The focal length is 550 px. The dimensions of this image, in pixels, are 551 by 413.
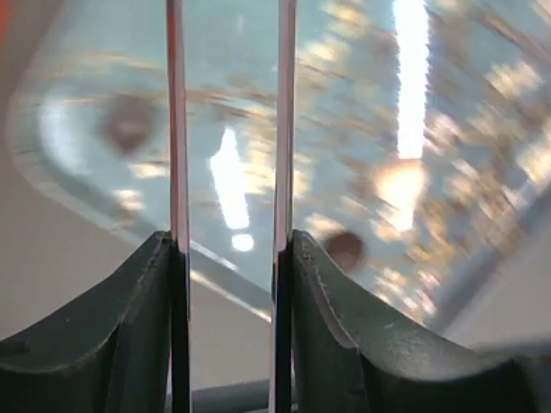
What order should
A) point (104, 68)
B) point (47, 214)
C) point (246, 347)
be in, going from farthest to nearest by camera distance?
1. point (246, 347)
2. point (47, 214)
3. point (104, 68)

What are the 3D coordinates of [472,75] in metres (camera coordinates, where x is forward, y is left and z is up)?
(0.332, -0.117, 0.078)

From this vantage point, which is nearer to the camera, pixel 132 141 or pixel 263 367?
pixel 132 141

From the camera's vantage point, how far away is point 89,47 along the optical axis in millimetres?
300

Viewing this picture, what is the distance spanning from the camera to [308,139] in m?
0.333

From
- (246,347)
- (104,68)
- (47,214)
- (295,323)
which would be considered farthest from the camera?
(246,347)

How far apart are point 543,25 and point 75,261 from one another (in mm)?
320

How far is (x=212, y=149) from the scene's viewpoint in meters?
0.326

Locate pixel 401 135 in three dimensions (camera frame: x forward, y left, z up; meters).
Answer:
(0.339, -0.076, 0.043)

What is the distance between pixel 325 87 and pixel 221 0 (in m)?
0.078

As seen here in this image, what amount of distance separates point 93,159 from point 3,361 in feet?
0.900

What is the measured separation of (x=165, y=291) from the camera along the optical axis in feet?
0.402

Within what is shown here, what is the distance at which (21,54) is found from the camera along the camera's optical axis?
0.299 meters

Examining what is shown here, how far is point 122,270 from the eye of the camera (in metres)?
0.113

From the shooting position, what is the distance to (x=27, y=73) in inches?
11.85

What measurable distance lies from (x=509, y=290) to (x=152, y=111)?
268 millimetres

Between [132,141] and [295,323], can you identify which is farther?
[132,141]

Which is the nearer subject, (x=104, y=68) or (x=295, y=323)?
(x=295, y=323)

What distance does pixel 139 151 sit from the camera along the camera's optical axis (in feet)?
1.062

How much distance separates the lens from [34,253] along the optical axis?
34.1 centimetres

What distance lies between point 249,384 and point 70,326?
33.2 cm

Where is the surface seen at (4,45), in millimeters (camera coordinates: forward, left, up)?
(297, 155, 92)

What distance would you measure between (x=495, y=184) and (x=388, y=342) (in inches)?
12.15
